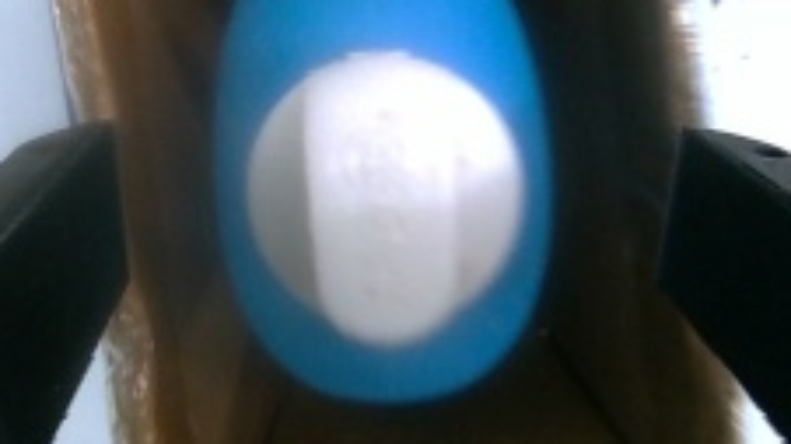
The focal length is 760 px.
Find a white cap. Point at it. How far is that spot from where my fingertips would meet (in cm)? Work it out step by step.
Where the fingertips would meet: at (384, 194), depth ≈ 11.4 cm
White cap: at (383, 169), depth ≈ 8.3 cm
Ahead = object depth − fingertip depth = 8.3 − 11.4 = -3.1 cm
Right of the fingertips ≈ -0.3 cm
Down from the fingertips ≈ -0.5 cm
Distance = √(ahead² + right² + down²) = √((-3.1)² + (-0.3)² + (-0.5)²) = 3.2 cm
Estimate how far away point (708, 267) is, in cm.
9.1
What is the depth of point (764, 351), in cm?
8.2
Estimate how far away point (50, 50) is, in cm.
29.7
